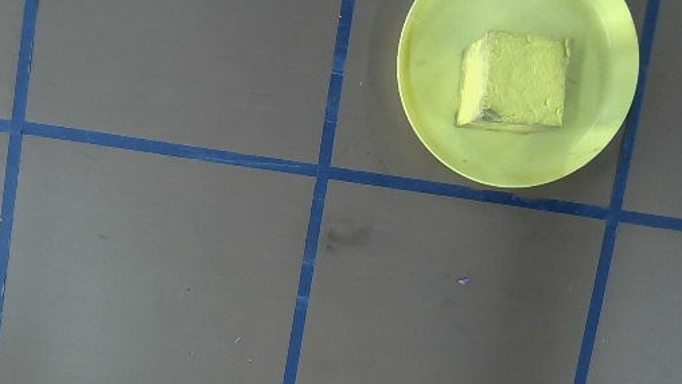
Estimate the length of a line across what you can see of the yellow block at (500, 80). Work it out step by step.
Physical span ≈ 7.7 cm
Opposite edges: (460, 76), (565, 88)
Apparent span = sqrt((565 - 460)^2 + (88 - 76)^2) = 106 px
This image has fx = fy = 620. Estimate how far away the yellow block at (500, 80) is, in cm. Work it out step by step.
Depth = focal length * physical span / apparent span = 620 * 7.7 / 106 = 45.0 cm
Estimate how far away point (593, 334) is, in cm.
50.9
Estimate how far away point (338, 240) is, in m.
0.498
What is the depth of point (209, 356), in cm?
50.7
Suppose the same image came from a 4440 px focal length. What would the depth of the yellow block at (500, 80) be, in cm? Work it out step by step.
Depth = focal length * physical span / apparent span = 4440 * 7.7 / 106 = 322.5 cm
